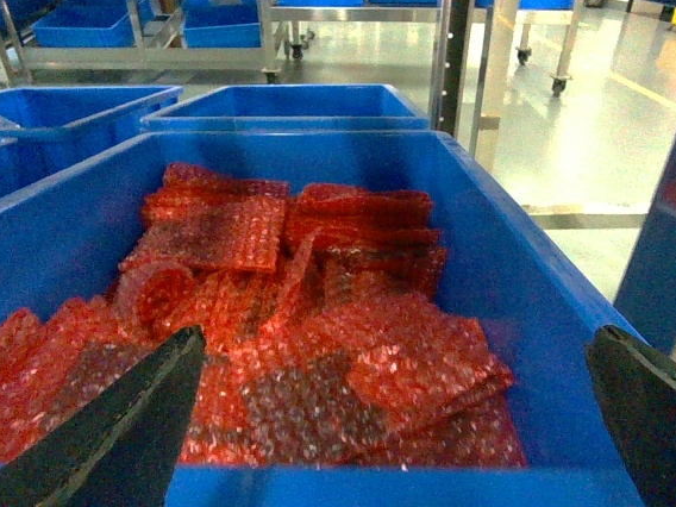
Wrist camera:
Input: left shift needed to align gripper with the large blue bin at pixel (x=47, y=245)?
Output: yes
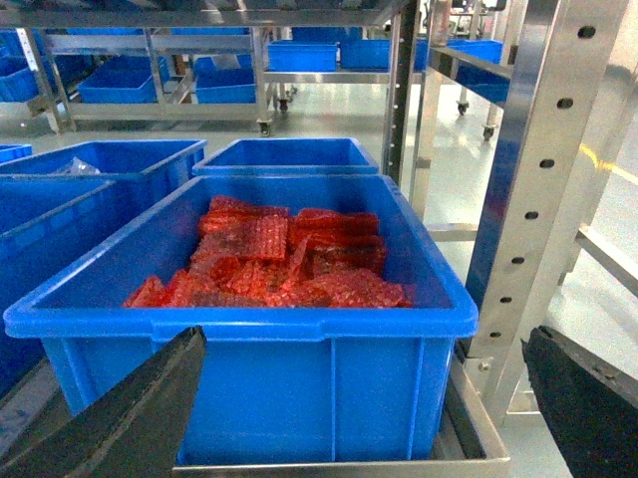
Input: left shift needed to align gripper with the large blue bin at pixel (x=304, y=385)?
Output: yes
